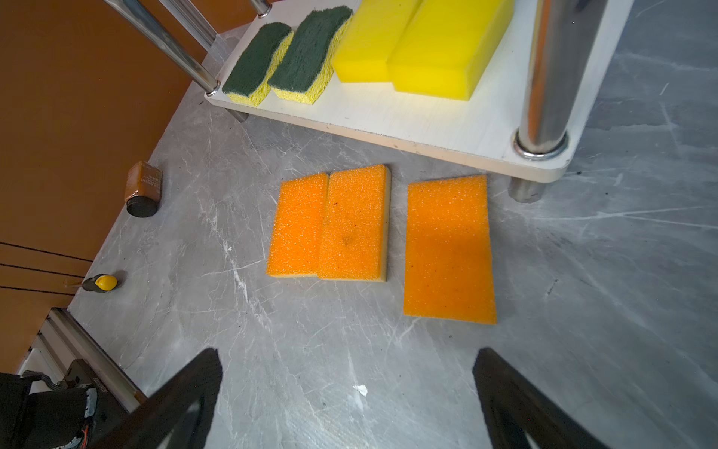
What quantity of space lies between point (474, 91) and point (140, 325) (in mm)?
526

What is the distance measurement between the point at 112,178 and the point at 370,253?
0.652m

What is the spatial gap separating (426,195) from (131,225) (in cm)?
58.6

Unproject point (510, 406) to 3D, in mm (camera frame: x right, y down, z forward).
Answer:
(47, 53, 75)

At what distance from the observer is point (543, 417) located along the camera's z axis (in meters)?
0.063

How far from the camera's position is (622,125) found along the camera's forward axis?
206 millimetres

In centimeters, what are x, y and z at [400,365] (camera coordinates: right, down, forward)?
(4.2, 11.8, 21.4)

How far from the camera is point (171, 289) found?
1.261 feet

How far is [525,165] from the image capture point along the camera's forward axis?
6.50 inches

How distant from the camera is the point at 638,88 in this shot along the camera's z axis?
211 millimetres

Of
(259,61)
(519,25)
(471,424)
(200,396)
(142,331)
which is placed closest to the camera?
(200,396)

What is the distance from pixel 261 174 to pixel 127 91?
0.452 m

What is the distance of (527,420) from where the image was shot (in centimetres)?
6.8

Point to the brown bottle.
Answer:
(141, 190)

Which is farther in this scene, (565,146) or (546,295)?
(546,295)

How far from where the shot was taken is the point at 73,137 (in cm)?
51.1

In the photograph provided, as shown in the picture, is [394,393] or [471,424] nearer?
[471,424]

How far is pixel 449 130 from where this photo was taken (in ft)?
0.653
